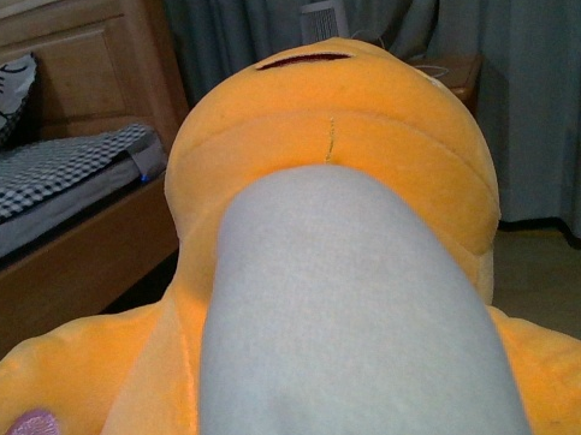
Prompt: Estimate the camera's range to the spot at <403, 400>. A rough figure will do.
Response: ~0.08 m

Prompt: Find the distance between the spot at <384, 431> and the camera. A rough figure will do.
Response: ~0.08 m

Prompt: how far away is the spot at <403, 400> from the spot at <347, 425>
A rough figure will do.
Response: ~0.01 m

